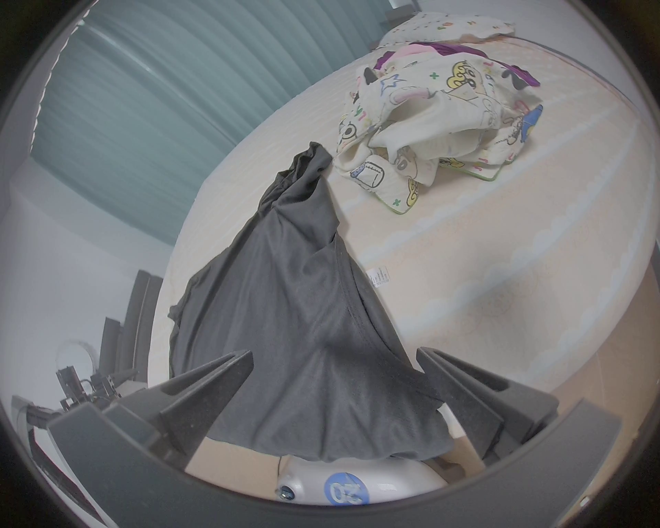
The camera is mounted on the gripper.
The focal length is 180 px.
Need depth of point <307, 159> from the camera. 29.0 cm.
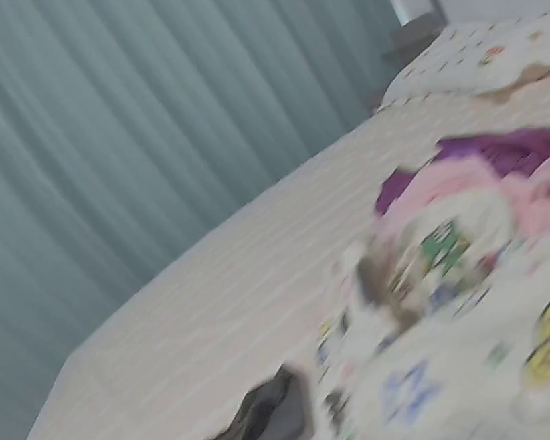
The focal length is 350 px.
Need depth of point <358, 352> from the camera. 18.6 cm.
